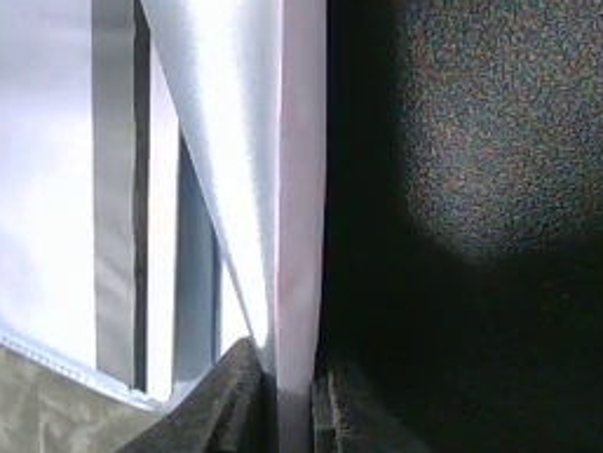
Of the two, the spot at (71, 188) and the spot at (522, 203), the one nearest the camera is the spot at (522, 203).
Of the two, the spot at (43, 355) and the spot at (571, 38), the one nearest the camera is the spot at (571, 38).
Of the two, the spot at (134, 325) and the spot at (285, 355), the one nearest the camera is the spot at (285, 355).
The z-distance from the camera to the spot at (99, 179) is 0.157 meters.
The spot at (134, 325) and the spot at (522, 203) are 0.075 meters apart.
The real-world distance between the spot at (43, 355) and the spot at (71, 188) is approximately 0.039 meters.
